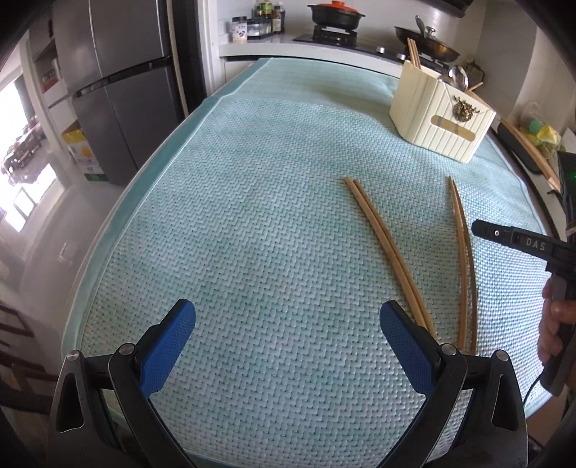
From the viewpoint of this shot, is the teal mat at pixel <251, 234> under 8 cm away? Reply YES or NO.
NO

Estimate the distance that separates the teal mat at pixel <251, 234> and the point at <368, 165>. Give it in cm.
17.5 cm

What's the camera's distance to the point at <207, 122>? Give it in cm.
30.0 cm

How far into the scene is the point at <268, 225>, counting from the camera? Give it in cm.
20.1 cm

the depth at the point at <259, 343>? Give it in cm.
14.5 cm

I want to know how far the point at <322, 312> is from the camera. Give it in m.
0.160 m

